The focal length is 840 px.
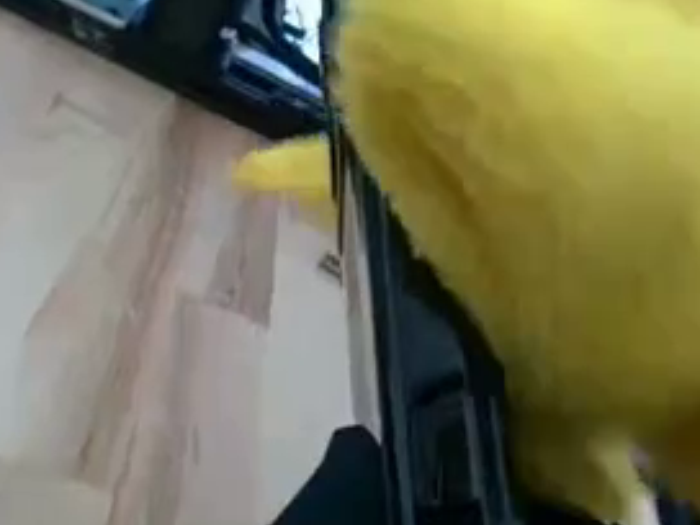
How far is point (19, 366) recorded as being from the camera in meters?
0.27

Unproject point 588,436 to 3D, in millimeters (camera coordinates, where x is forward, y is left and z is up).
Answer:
(82, -24, -17)

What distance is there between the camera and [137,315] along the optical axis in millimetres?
327

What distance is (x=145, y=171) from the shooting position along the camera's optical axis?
0.43 m

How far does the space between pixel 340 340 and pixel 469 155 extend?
1.038 feet

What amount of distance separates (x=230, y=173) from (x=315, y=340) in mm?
147

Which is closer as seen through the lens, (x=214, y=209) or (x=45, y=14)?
(x=214, y=209)

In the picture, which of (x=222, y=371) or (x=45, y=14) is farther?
(x=45, y=14)

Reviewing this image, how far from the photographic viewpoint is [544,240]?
0.08 meters

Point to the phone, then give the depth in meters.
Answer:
(418, 441), 0.075 meters

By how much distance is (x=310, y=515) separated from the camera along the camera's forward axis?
3.07 inches

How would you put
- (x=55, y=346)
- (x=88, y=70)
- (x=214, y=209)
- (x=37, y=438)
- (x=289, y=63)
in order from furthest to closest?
(x=289, y=63), (x=88, y=70), (x=214, y=209), (x=55, y=346), (x=37, y=438)

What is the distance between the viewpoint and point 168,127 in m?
0.50

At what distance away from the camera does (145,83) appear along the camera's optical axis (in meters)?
0.54

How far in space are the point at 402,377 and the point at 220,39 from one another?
0.51 m

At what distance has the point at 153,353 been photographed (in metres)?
0.31

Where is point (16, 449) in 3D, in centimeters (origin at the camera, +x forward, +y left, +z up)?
(24.0, 9.8, -5.5)
